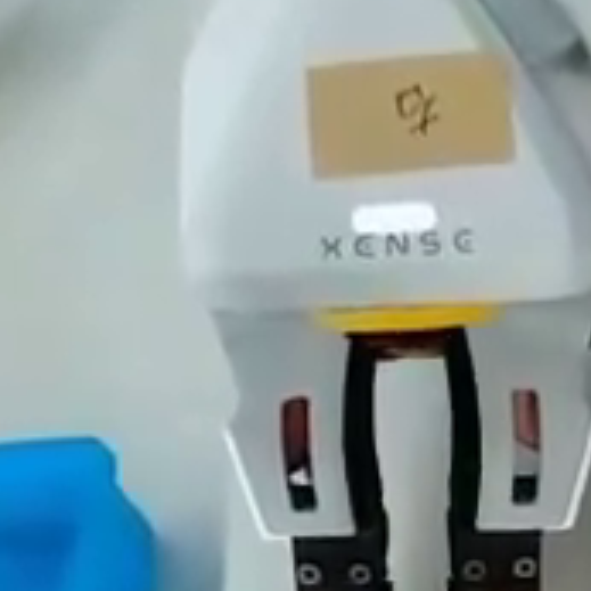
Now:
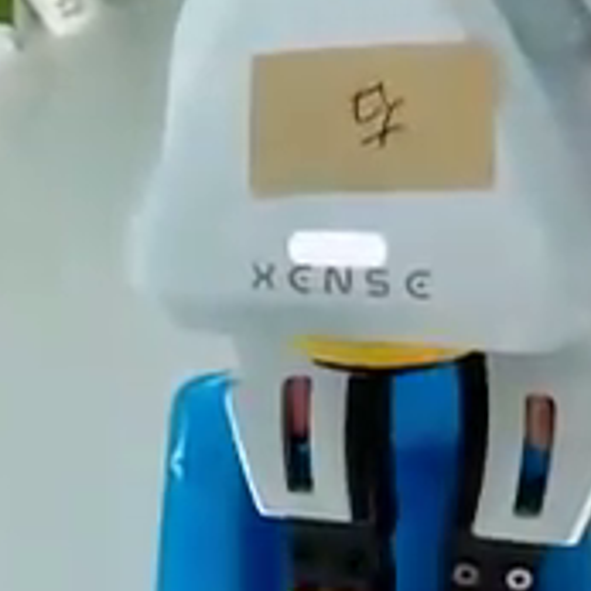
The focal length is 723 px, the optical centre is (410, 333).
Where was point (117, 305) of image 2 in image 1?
out of view
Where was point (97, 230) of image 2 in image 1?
out of view
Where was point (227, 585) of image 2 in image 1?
out of view
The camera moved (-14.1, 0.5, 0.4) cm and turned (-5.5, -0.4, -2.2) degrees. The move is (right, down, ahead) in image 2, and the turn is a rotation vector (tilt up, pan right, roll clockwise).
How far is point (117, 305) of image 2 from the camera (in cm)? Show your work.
In image 1: out of view, so can't triangulate
Estimated depth ≈ 31.3 cm
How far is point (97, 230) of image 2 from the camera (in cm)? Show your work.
In image 1: out of view, so can't triangulate
Estimated depth ≈ 34.3 cm
